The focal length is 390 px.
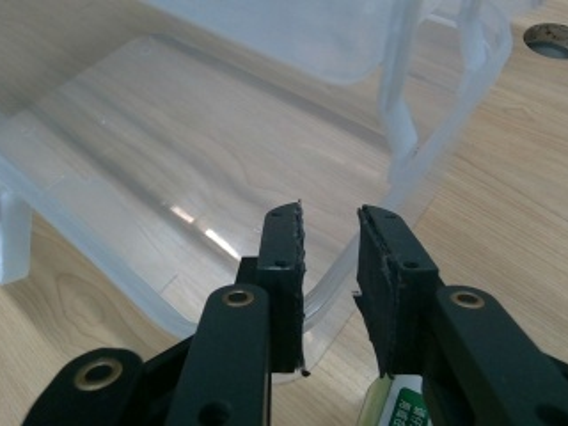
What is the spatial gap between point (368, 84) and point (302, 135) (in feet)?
0.24

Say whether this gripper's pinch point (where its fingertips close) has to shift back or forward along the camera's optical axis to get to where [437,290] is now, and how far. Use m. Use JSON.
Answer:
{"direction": "back", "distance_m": 0.039}

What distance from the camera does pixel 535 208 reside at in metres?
0.23

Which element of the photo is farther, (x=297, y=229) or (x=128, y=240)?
(x=128, y=240)

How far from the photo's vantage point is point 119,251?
238mm

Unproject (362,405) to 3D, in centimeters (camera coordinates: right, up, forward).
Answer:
(3.6, -8.9, 17.6)

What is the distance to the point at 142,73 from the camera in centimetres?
33.6

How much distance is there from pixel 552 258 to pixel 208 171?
216mm

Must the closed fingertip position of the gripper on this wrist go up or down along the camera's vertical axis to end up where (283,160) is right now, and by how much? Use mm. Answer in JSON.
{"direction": "up", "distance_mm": 42}

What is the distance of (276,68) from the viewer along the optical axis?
32.3 centimetres

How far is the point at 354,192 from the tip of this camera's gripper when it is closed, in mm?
138

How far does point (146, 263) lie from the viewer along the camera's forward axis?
0.761ft

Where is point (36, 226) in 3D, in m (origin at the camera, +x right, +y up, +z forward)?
(-0.160, -0.009, 0.254)

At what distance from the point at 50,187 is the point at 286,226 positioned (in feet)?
0.79

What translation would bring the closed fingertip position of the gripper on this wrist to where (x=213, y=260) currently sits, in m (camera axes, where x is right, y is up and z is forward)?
(-0.054, -0.021, 0.116)

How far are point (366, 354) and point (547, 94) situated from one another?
0.24 meters

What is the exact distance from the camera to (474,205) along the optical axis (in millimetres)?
231

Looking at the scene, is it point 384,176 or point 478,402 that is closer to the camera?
point 478,402

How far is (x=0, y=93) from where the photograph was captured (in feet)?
1.11

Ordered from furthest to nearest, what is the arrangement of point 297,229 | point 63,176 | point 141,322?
point 63,176 → point 141,322 → point 297,229

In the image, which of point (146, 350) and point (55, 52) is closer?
point (146, 350)

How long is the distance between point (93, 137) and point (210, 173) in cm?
10.4

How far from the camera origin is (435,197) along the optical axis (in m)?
0.24

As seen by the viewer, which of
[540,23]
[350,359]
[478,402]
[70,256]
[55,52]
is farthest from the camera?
[55,52]

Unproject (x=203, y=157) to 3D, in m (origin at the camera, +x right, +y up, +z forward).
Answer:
(-0.057, 0.039, 0.275)

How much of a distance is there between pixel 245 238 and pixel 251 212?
19 mm

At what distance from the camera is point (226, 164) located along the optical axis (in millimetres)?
269
